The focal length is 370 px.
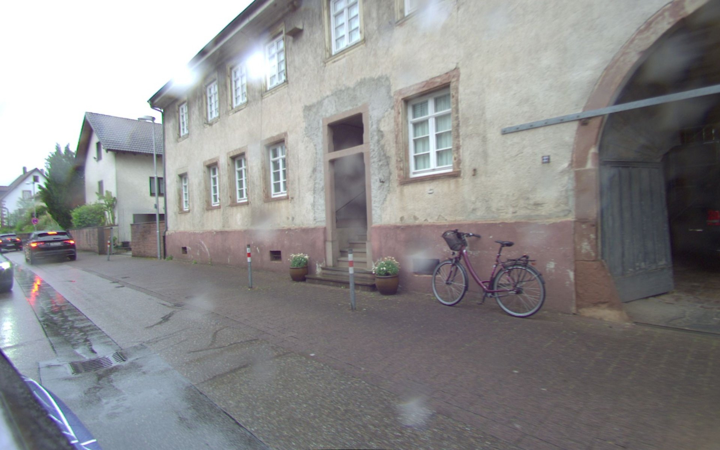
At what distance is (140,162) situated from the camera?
25687 millimetres

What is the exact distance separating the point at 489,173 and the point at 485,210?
56 centimetres

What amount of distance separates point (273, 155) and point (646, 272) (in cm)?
877

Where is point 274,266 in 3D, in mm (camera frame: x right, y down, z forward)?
(-2176, 1127, 10193)

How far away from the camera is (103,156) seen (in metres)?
26.3

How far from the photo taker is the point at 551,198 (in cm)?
520

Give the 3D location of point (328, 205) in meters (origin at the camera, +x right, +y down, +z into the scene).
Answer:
(-0.59, -0.41, 8.59)

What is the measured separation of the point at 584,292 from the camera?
4862 mm

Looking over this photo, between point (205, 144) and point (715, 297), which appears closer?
point (715, 297)

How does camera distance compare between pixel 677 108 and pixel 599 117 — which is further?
pixel 677 108

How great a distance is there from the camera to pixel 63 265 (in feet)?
57.6

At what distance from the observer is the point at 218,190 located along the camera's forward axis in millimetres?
12927

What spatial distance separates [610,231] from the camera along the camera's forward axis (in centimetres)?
503

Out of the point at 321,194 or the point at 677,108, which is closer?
the point at 677,108

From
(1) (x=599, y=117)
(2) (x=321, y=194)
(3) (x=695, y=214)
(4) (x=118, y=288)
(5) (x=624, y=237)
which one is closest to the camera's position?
(1) (x=599, y=117)

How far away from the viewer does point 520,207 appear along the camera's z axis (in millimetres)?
5476

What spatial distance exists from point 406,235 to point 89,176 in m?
31.0

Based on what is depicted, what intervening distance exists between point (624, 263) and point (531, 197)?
1.48 m

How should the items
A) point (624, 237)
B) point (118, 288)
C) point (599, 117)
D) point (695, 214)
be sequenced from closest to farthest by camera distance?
point (599, 117), point (624, 237), point (695, 214), point (118, 288)

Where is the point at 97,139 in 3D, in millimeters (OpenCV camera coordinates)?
(-18673, -5952, 27217)

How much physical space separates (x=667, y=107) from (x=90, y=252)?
29179 mm

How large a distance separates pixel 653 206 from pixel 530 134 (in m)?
2.02

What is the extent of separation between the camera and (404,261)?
6.93m
